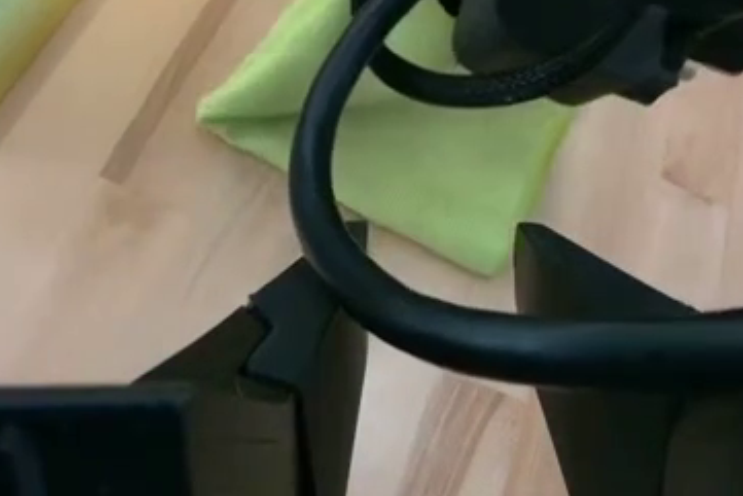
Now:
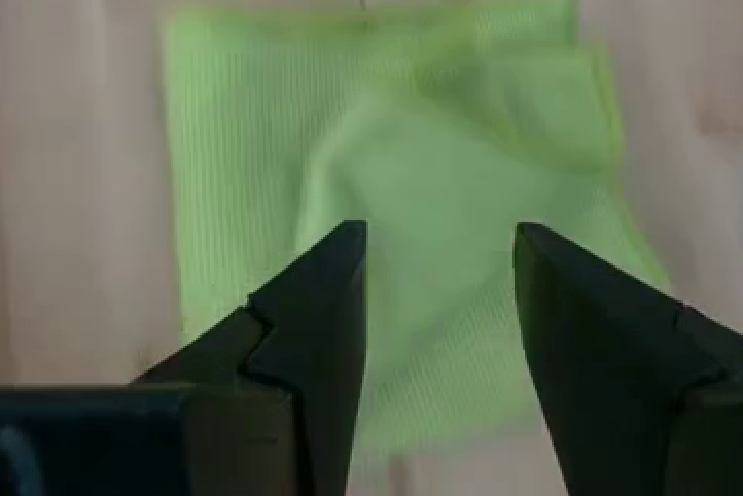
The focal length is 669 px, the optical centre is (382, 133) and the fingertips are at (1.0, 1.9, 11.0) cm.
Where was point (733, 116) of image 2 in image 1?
[695, 182]
